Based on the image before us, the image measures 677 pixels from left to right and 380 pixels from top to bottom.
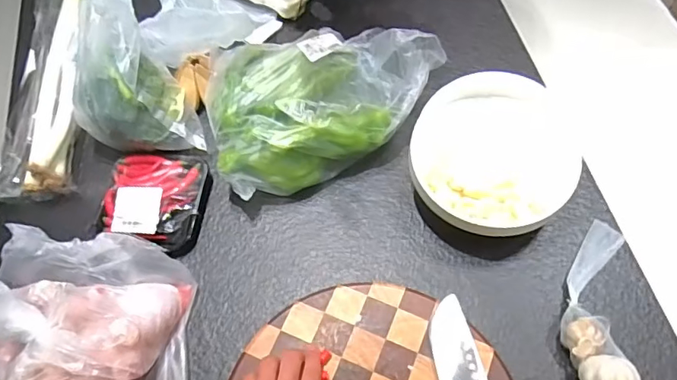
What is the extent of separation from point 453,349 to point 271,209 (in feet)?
0.954

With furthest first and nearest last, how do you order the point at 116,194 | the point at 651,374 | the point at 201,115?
the point at 201,115, the point at 116,194, the point at 651,374

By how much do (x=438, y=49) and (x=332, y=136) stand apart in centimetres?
17.9

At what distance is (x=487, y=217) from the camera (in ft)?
1.886

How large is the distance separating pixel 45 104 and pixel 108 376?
1.449 feet

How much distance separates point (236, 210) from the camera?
2.228ft

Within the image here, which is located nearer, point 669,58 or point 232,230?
point 232,230

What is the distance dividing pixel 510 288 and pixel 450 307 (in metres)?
0.083

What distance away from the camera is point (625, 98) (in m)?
1.811

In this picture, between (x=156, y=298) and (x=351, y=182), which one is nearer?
(x=156, y=298)

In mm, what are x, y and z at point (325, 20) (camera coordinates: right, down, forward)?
(-22, -286, 854)

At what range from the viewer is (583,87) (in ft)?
6.089

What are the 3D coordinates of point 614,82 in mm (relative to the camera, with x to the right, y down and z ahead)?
(987, -385, 1809)

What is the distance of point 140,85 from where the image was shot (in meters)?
0.645

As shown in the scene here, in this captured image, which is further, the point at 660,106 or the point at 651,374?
the point at 660,106

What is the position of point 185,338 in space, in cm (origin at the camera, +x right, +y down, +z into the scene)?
(-18.1, 17.7, 60.0)

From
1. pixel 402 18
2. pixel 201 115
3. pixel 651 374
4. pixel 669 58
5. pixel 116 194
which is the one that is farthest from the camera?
pixel 669 58

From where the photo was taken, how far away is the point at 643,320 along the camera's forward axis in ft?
1.911

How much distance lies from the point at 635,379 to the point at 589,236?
0.181 m

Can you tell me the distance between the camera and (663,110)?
1757 mm

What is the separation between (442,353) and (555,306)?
0.152 meters

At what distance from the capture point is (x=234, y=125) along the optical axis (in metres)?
0.650

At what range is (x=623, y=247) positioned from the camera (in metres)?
0.619
